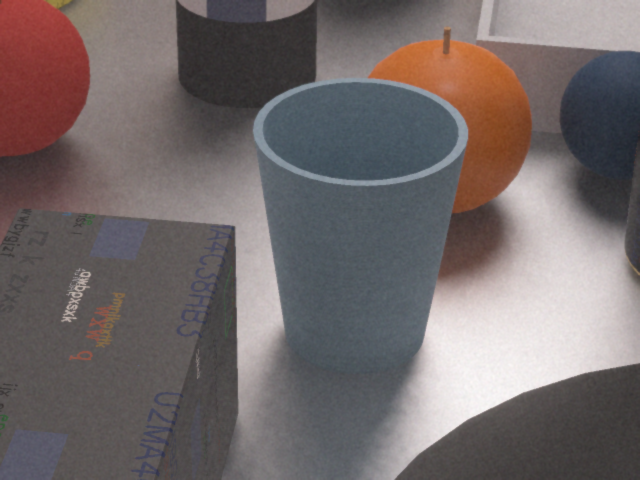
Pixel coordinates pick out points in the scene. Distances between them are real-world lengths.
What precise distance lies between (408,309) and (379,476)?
61mm

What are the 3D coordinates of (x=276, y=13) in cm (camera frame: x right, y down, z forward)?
(-1.8, -9.3, 72.7)

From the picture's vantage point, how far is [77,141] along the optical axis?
2.372ft

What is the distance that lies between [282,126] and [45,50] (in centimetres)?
13.3

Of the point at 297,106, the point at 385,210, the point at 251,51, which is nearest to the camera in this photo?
the point at 385,210

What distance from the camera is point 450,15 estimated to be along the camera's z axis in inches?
32.40

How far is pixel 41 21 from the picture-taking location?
0.685 meters

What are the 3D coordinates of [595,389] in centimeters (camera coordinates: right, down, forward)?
(8.8, 4.8, 56.8)

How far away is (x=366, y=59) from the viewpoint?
0.786 metres

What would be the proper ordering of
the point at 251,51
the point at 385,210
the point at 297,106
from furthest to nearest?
the point at 251,51
the point at 297,106
the point at 385,210

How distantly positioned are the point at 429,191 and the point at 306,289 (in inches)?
2.18

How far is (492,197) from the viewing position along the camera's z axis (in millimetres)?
667

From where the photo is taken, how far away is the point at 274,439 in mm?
568

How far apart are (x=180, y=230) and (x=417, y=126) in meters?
0.104

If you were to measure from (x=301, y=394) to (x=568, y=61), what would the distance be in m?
0.206

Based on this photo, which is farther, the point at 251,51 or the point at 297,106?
the point at 251,51

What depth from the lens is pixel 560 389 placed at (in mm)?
567

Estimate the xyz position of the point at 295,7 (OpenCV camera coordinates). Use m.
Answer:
(-0.010, -0.096, 0.731)

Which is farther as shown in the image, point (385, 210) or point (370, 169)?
point (370, 169)

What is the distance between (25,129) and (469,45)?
0.173m

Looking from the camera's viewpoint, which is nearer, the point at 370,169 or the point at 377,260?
the point at 377,260

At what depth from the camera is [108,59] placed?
78.3 cm

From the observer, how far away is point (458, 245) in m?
0.663
